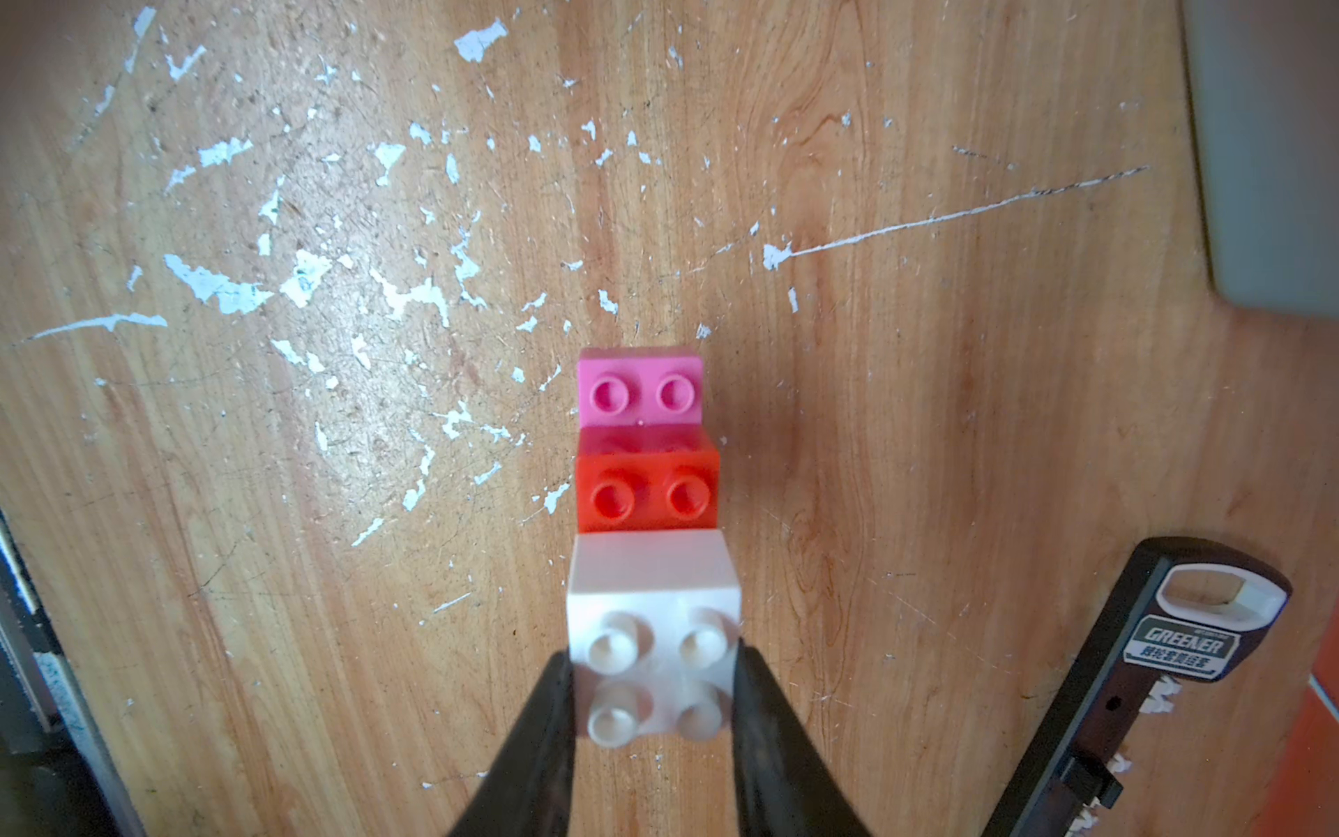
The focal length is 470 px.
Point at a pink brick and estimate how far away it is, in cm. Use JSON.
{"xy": [640, 391], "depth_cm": 11.6}
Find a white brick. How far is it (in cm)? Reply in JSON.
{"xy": [653, 616], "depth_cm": 8.5}
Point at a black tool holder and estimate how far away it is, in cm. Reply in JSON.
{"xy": [1160, 653], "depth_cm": 26.7}
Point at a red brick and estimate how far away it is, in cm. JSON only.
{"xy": [647, 489], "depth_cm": 10.2}
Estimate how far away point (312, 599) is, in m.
0.226
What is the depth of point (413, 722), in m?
0.248
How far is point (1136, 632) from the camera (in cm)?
26.1
